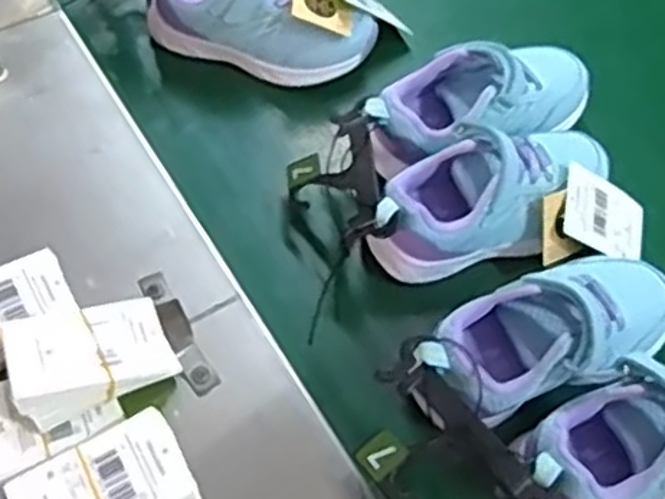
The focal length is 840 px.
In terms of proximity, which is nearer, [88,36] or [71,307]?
[71,307]

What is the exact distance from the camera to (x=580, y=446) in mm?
476

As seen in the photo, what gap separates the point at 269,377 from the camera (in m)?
0.470

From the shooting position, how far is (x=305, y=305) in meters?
0.523

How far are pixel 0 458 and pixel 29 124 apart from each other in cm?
22.7

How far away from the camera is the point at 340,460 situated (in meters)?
0.453

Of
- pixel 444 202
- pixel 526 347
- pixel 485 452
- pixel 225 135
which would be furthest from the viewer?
pixel 225 135

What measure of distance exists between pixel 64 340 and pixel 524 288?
24.8cm

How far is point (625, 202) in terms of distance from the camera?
21.78 inches

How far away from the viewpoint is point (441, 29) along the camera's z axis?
0.647 metres

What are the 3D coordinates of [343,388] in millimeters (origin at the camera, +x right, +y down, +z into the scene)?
(6, 81, 492)

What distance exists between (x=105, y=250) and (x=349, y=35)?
0.736ft

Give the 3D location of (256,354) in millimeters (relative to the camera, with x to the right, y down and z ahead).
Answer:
(-43, 59, 476)

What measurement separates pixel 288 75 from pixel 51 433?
0.299 metres

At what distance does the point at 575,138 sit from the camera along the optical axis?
1.821 feet

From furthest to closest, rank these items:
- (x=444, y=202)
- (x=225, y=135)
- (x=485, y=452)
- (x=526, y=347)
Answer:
(x=225, y=135)
(x=444, y=202)
(x=526, y=347)
(x=485, y=452)

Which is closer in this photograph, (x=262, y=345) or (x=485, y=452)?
(x=485, y=452)

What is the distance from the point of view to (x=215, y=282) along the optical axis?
1.624ft

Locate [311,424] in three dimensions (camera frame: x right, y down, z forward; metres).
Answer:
(-0.011, 0.095, 0.461)

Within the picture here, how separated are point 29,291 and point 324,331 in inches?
6.80

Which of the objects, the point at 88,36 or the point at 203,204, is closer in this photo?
the point at 203,204

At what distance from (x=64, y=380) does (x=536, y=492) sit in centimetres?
23.9

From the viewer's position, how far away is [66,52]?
1.875ft
